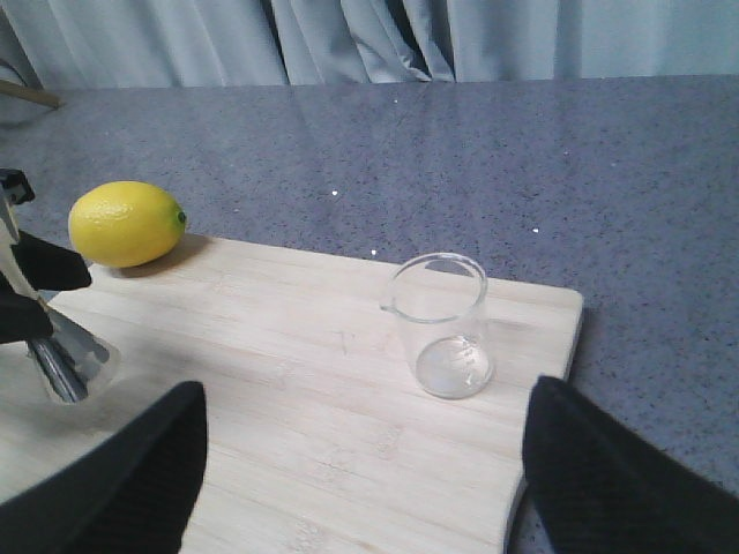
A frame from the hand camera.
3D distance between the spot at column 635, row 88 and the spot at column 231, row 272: 41.7 centimetres
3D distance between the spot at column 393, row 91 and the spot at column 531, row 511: 51.3 centimetres
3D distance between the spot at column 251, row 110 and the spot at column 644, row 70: 44.4 centimetres
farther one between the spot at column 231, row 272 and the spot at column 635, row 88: the spot at column 635, row 88
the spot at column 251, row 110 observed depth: 70.7 centimetres
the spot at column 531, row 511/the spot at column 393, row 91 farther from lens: the spot at column 393, row 91
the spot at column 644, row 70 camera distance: 56.4 centimetres
